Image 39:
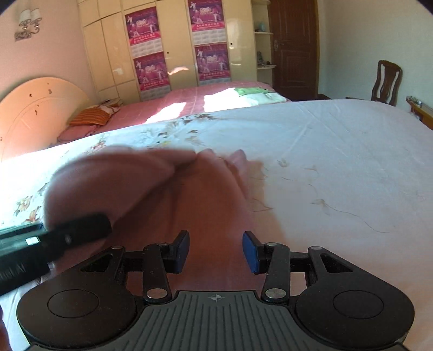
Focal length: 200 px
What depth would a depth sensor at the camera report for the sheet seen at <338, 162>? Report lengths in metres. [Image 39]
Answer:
0.276 metres
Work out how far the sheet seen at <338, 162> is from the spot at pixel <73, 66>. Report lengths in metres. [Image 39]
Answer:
2.550 metres
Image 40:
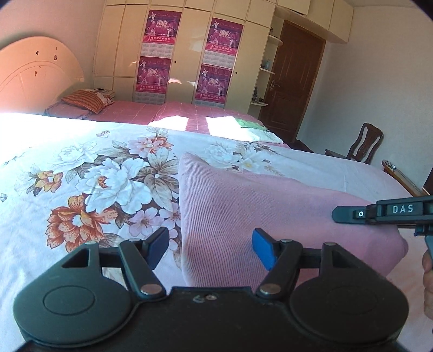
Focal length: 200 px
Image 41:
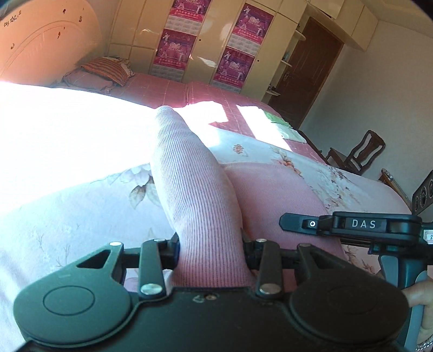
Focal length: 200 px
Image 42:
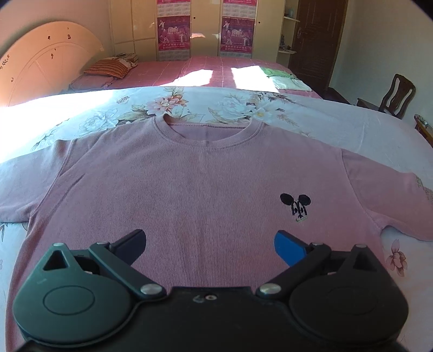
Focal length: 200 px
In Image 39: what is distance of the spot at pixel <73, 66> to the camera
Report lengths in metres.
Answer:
1.532 metres
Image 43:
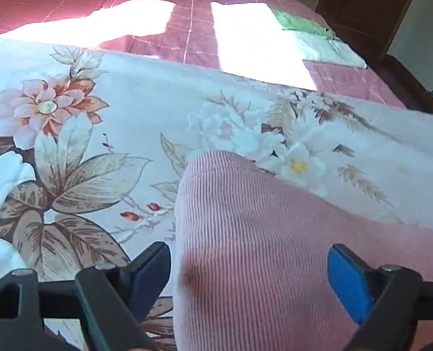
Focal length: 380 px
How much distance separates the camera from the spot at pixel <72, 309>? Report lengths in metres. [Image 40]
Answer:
0.041 metres
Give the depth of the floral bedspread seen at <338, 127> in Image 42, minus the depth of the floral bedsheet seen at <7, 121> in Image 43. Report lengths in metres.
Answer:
0.137 metres
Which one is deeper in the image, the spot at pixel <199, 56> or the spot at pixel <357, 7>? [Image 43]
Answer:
The spot at pixel <357, 7>
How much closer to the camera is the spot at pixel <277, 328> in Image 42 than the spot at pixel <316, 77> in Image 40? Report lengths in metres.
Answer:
2.710 metres
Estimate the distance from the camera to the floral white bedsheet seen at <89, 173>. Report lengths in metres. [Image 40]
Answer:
0.285 metres
